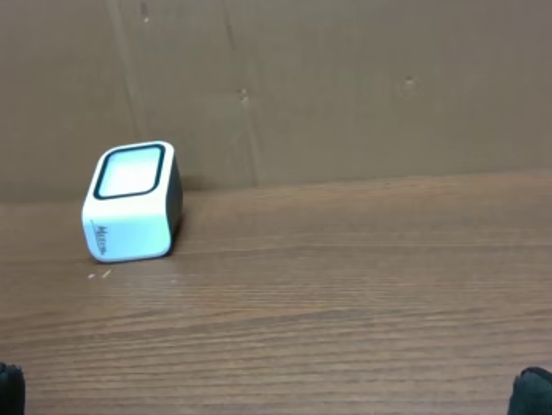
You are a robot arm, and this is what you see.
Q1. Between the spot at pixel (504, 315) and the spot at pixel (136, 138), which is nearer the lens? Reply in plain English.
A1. The spot at pixel (504, 315), it seems.

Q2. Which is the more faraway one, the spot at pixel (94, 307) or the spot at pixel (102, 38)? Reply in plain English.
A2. The more distant is the spot at pixel (102, 38).

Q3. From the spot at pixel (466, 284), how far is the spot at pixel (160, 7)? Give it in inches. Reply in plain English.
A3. That's roughly 17.6 inches.

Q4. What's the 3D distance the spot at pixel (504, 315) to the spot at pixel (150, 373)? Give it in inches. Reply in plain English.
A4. Somewhere around 10.4 inches.

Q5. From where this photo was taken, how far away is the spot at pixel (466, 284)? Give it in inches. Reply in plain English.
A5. The depth is 16.3 inches.

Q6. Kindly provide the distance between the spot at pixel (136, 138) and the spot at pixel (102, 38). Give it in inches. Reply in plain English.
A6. 5.1 inches or so.

